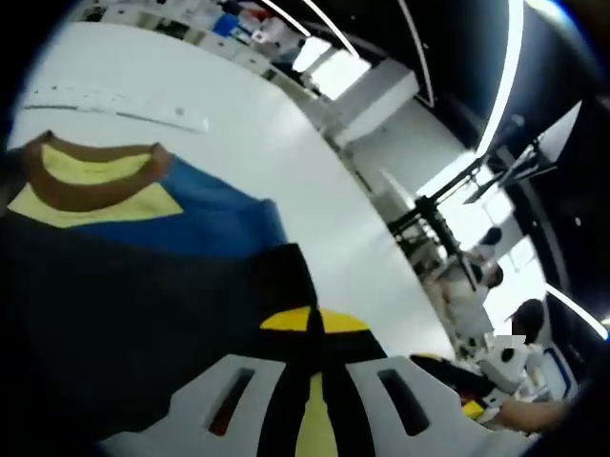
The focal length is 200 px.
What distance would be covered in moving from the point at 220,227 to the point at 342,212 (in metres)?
0.236

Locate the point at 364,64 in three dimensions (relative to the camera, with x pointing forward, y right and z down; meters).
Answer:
(3.657, 1.236, -3.840)

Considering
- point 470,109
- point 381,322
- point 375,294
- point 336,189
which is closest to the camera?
point 381,322

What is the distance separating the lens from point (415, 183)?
372.6 centimetres

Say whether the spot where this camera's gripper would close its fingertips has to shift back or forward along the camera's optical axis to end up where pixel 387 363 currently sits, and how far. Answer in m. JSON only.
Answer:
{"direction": "back", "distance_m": 0.069}

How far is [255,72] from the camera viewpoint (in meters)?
1.601

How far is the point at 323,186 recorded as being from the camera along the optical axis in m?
0.351

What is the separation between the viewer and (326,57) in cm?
407.5

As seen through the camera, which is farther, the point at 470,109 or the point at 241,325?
the point at 470,109

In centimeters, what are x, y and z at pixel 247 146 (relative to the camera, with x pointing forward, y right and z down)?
(24.5, -8.7, -10.2)

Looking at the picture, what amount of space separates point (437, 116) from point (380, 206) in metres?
3.429

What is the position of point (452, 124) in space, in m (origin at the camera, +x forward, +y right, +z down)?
(3.230, 3.007, -2.145)

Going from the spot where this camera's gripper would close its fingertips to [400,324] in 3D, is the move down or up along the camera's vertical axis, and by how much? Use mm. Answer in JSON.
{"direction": "down", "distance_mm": 99}

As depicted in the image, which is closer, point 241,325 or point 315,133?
point 241,325

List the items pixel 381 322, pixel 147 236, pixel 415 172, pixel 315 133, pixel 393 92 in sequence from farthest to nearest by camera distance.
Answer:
pixel 415 172 > pixel 393 92 > pixel 315 133 > pixel 381 322 > pixel 147 236

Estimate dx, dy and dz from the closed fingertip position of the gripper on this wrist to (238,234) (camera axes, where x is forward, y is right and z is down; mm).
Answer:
(20, -53, -42)

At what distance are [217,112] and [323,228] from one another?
0.227 metres

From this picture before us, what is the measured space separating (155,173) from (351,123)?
391.4 cm

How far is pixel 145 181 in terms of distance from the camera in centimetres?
10.0

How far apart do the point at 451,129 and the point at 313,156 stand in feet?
14.963

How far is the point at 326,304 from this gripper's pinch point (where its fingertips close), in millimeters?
57

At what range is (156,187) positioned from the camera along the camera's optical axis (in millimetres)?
106

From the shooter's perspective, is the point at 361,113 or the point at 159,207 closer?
the point at 159,207

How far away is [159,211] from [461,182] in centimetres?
76.5

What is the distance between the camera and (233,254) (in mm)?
132

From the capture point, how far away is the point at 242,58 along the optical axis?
1.378 meters

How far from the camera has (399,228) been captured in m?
0.698
